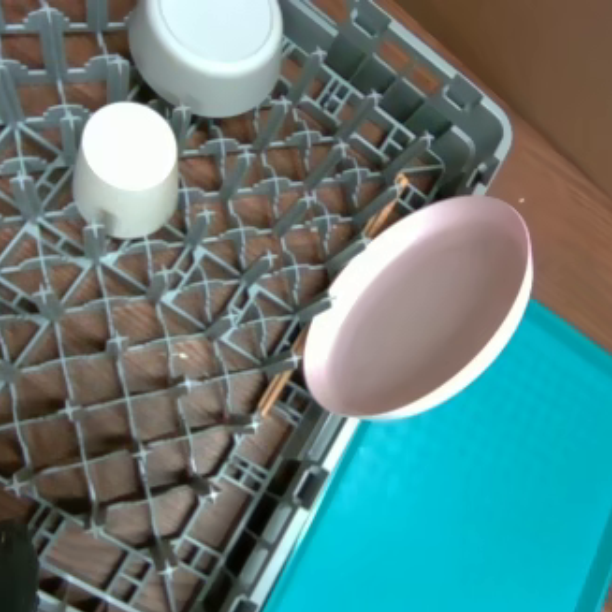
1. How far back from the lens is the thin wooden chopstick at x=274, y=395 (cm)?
Depth: 49 centimetres.
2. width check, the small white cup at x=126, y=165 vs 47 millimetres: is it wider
Yes
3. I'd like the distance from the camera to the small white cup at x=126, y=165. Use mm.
The depth is 374 millimetres.
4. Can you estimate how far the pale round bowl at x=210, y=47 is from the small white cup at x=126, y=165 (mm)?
It's about 118 millimetres.
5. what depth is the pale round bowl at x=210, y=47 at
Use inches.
Estimated at 17 inches.
